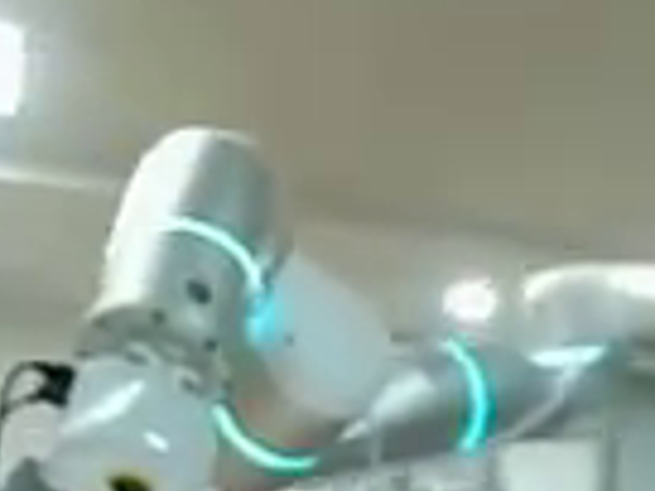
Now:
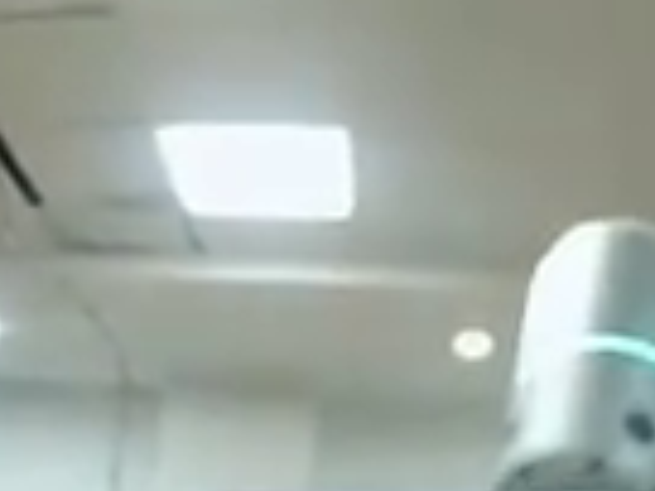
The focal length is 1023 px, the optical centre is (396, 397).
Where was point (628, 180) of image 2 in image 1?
[283, 105]
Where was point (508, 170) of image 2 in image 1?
[174, 85]
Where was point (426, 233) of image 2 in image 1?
[86, 136]
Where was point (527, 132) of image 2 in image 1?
[196, 48]
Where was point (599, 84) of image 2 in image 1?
[271, 10]
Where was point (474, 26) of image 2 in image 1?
out of view
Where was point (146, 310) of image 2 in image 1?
out of view
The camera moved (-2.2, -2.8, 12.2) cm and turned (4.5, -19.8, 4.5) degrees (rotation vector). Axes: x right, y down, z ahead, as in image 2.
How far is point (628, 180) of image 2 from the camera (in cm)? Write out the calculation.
Same point in image 1: (283, 105)
Lens distortion: too large to triangulate
Estimated depth ≈ 329.1 cm
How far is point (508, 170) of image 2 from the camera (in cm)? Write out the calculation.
Same point in image 1: (174, 85)
Lens distortion: too large to triangulate
Estimated depth ≈ 326.9 cm
